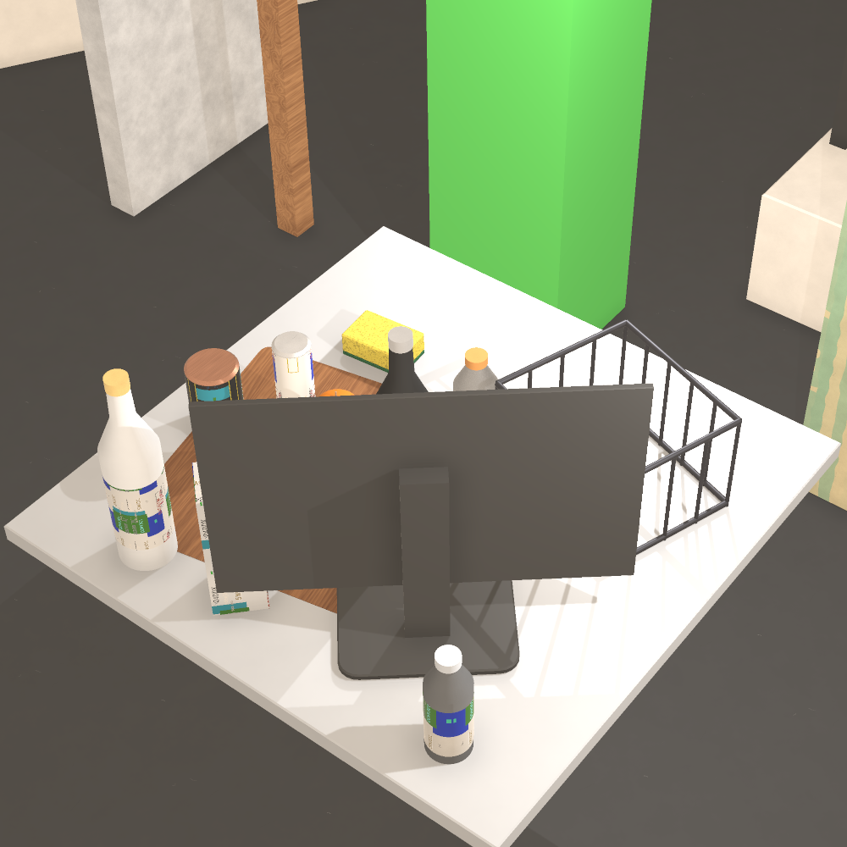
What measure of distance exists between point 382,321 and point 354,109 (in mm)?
1935

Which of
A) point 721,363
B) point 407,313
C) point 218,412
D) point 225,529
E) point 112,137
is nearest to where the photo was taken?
point 218,412

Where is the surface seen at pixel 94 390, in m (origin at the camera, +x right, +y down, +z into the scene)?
(-0.683, -0.069, 3.596)

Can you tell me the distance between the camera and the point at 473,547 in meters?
2.04

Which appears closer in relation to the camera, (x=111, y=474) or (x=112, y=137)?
(x=111, y=474)

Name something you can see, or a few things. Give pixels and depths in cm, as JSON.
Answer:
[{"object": "sponge", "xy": [373, 340], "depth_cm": 245.7}, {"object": "monitor", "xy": [423, 508], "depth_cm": 194.9}]

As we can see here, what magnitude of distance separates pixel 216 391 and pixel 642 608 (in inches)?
24.80

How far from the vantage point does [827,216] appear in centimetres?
351.1

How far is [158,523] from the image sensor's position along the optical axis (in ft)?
7.08

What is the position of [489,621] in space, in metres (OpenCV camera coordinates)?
(0.081, 0.243, 2.126)

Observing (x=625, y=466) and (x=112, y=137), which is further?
(x=112, y=137)

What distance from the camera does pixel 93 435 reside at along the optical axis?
3.50 meters

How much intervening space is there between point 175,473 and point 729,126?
233.1 cm

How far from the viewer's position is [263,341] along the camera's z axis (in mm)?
2517

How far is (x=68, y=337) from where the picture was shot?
12.189 feet

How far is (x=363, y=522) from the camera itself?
2.00 m

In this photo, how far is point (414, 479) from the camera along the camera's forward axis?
75.81 inches

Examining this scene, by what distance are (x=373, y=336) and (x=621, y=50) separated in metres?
1.04
